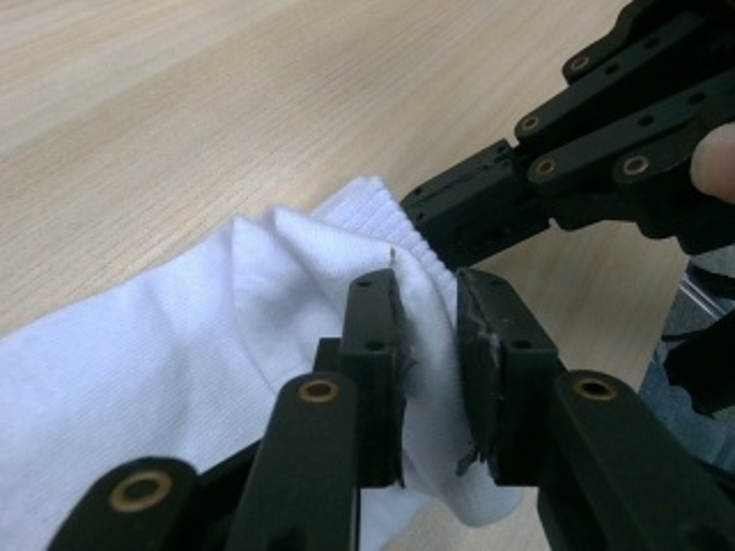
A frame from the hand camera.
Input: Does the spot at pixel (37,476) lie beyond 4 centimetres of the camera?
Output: yes
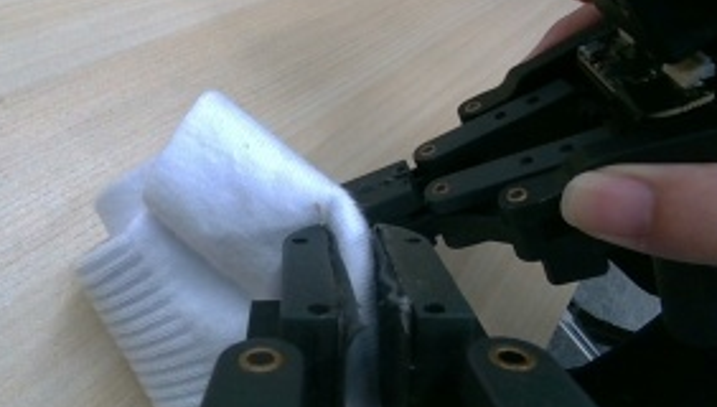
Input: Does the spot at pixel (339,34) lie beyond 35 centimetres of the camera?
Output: no
